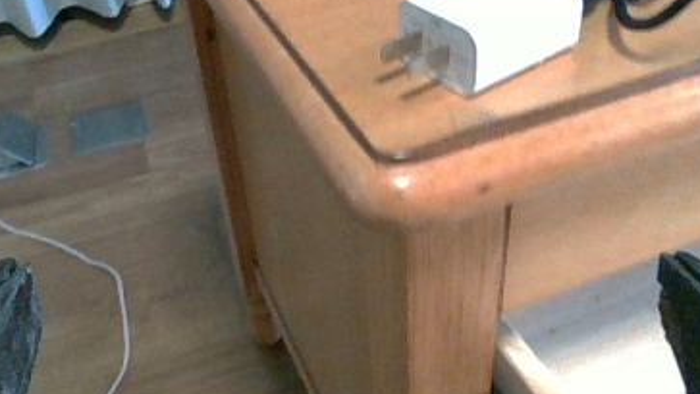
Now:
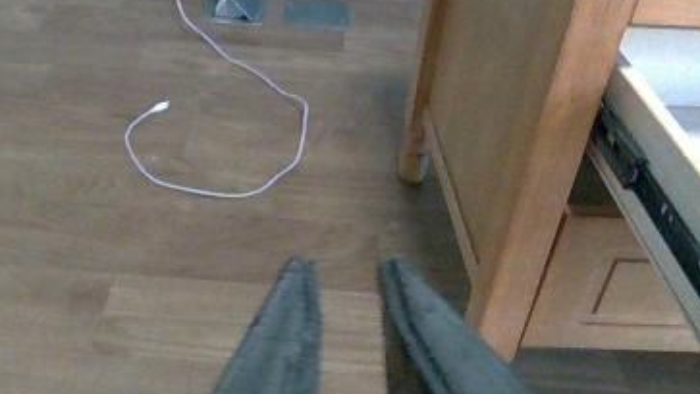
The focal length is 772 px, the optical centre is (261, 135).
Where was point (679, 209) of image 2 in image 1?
out of view
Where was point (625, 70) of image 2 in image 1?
[513, 353]
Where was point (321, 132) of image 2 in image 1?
[147, 303]
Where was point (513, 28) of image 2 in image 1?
[324, 267]
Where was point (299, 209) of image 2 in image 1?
out of view
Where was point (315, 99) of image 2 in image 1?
[129, 256]
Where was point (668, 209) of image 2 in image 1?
out of view
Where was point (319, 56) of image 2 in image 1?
[120, 188]
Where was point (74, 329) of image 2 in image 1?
out of view
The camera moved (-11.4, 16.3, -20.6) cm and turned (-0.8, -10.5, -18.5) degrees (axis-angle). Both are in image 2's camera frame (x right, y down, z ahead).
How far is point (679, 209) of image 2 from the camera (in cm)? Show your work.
In image 1: out of view, so can't triangulate
Estimated depth ≈ 41.5 cm
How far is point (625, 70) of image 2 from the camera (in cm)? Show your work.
In image 1: (513, 353)
Lens distortion: small
Corrected for the turn = (513, 353) rotated by (0.8, 10.5, 18.5) degrees = (588, 453)
Shift in y = 453 - 70 = 383 px
Pixels from centre = 453 - 135 = 318 px
Depth = (focal length × move down - pixels from centre × move ahead) / shift = (772 × 16.3 - 318 × (-20.6)) / 383 = (12583.6 - (-6550.8)) / 383 = 19134.4 / 383 = 50.0 cm
